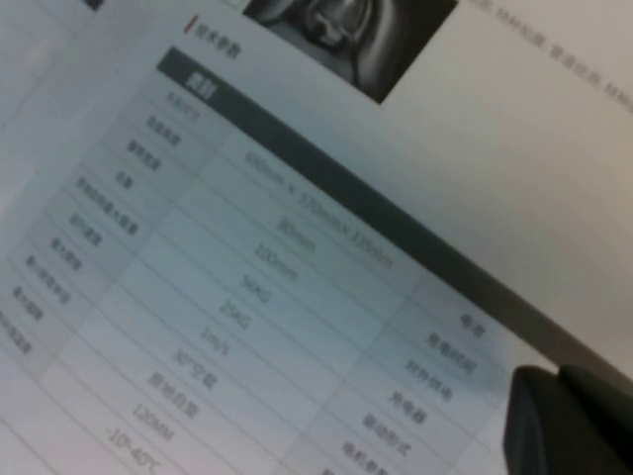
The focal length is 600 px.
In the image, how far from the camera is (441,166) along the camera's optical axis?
0.142m

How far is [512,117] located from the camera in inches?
5.56

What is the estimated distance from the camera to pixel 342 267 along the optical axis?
5.57 inches

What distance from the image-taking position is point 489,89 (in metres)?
0.143

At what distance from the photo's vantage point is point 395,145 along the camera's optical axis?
14.4cm

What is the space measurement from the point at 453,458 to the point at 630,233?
0.064m

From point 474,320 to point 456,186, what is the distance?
0.103 ft

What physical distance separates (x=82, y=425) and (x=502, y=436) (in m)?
0.098

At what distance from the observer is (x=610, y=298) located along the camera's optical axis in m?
0.135

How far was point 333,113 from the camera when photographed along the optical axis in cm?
14.7

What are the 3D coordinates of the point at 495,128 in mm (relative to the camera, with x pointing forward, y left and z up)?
(141, -42, 29)

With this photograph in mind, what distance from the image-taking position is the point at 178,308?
0.145 meters

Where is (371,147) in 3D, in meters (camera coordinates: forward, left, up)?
(0.145, -0.014, 0.025)

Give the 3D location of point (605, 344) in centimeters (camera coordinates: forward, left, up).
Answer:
(13.3, -6.4, -2.1)

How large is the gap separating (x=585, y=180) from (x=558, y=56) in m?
0.030

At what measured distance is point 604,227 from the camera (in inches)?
5.37

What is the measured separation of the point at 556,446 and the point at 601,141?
0.265ft

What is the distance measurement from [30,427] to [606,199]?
0.147 meters
